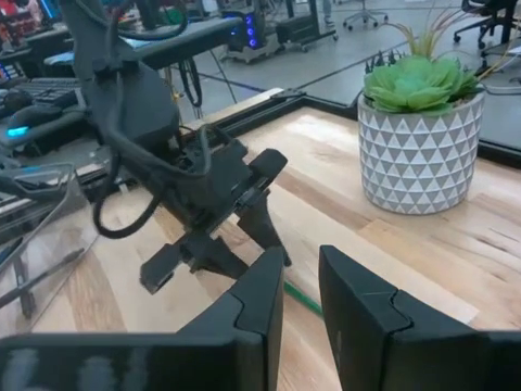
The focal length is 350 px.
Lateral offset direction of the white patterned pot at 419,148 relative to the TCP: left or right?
My answer: right.
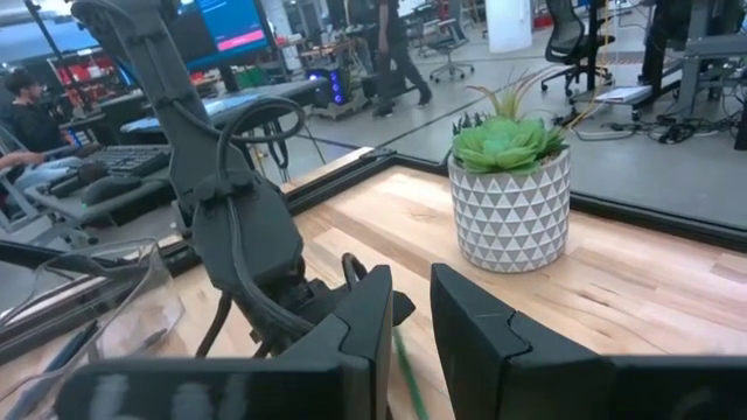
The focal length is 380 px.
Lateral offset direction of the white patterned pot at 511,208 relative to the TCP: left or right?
My answer: right.
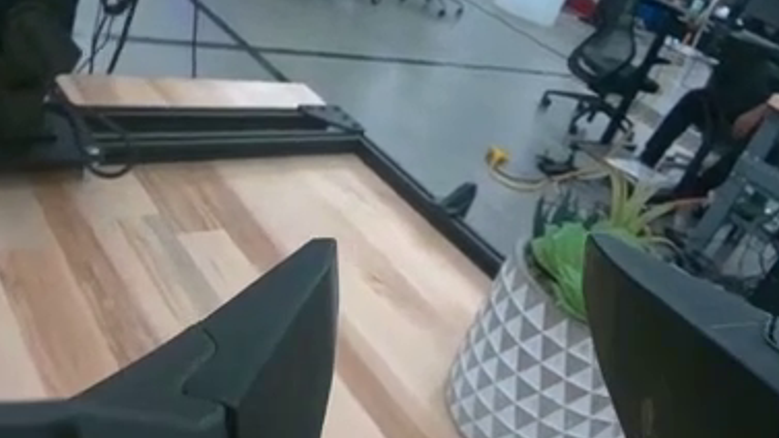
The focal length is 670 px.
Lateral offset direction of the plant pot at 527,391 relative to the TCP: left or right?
My answer: right.
